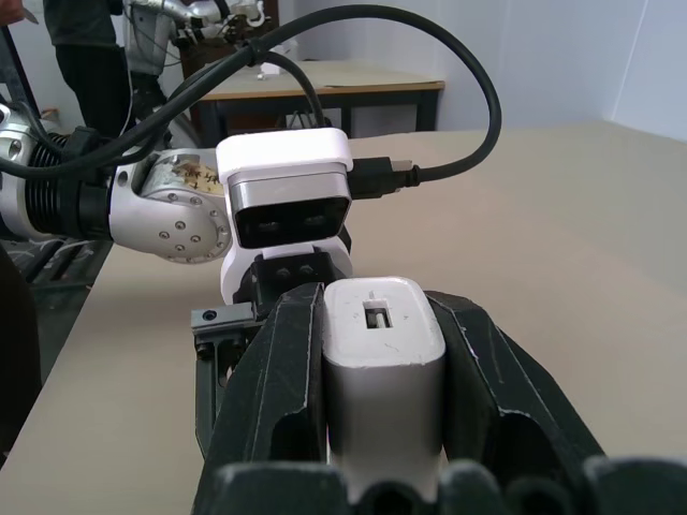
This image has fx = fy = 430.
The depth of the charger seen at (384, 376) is 71 mm.
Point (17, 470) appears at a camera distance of 186 mm.
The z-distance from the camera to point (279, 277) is 192 mm.
